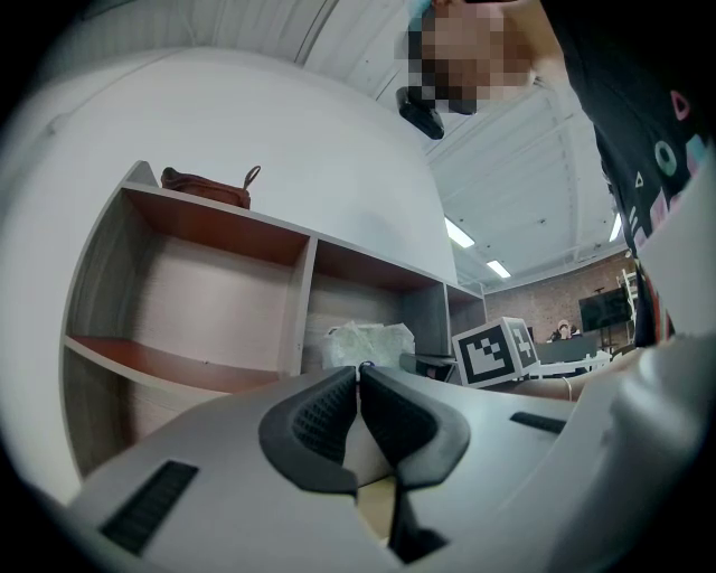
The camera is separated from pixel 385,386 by 8.1 centimeters.
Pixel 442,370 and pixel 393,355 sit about 9.1 centimeters from each other.
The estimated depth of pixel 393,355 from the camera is 26.9 centimeters.
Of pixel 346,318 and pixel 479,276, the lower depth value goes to pixel 346,318.
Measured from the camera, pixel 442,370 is 19.4 centimeters away.
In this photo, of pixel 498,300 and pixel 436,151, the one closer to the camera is pixel 436,151.
